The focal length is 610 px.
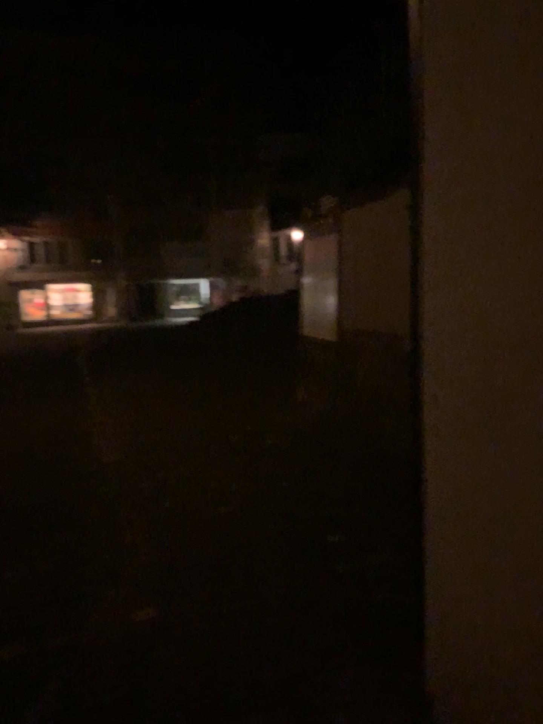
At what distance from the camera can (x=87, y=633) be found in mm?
2604

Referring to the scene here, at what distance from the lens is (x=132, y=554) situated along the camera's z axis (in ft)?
10.9

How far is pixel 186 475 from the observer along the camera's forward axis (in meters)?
4.61

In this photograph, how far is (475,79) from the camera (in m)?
1.36

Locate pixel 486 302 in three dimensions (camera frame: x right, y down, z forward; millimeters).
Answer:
(487, -116, 1375)

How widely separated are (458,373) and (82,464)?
405cm

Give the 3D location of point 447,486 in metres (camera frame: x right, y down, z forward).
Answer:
(0.47, 0.35, 1.61)

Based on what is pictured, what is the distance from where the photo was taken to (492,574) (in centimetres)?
143

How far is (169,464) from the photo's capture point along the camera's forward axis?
4887 millimetres

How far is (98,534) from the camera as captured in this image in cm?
360

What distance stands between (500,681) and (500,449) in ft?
1.85

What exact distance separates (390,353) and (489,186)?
3.31m

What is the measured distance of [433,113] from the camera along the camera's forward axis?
5.07 feet

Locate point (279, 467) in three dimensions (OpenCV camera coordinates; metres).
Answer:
(0.08, 0.88, 4.76)

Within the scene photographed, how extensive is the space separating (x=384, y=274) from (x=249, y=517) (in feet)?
7.07

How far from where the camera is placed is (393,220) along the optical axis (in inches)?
177
